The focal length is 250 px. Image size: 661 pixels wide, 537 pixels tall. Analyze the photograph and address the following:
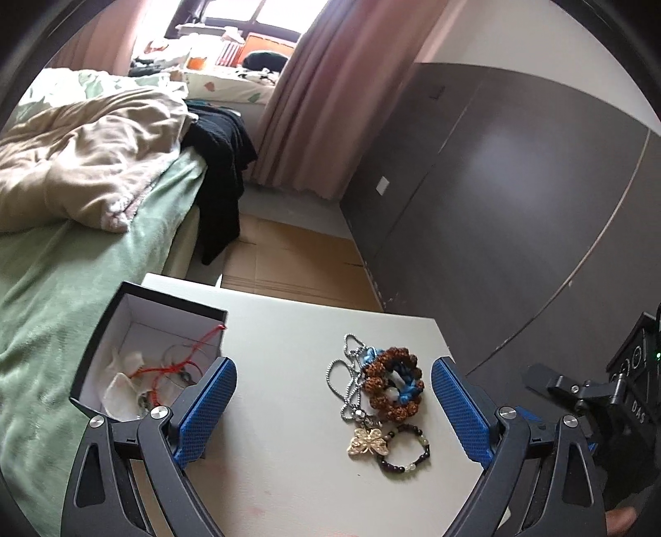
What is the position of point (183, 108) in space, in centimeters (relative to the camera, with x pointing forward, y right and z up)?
(48.0, -41.2, 49.4)

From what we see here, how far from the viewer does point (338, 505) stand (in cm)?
16.1

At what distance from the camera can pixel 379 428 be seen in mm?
234

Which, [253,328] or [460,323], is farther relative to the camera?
[460,323]

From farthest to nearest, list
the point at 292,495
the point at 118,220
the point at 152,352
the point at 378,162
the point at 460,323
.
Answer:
the point at 378,162, the point at 460,323, the point at 118,220, the point at 152,352, the point at 292,495

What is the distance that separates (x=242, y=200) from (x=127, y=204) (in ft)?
3.59

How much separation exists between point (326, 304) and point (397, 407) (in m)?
0.76

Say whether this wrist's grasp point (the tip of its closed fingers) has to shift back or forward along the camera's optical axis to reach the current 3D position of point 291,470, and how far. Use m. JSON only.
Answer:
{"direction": "forward", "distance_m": 0.043}

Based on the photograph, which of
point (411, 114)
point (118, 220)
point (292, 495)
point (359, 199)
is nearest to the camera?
point (292, 495)

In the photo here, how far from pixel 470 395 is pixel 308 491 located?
17.4 centimetres

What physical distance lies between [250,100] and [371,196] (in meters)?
0.94

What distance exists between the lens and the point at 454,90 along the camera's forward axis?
2.619 feet

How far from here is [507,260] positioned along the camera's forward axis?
59.9cm

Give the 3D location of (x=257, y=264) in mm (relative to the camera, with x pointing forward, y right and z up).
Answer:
(1001, -303, 90)

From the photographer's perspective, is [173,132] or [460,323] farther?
[460,323]

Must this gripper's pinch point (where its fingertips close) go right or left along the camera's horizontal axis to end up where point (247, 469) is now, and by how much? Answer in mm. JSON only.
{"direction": "left", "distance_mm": 69}

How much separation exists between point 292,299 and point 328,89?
3.845ft

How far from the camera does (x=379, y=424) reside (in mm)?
237

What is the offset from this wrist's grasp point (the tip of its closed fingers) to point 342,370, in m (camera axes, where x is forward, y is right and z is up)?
(0.144, 0.011, -0.059)

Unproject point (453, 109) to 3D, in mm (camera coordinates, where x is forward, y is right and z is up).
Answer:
(812, 527, 773)

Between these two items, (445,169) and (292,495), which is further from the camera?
(445,169)

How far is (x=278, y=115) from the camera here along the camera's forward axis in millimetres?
1147

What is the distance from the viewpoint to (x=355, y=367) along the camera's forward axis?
28.6 centimetres

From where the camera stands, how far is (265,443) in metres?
0.18

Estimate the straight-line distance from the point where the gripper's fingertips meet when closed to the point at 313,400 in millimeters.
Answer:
131

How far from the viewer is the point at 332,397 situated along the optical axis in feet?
0.80

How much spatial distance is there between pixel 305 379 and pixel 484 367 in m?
0.60
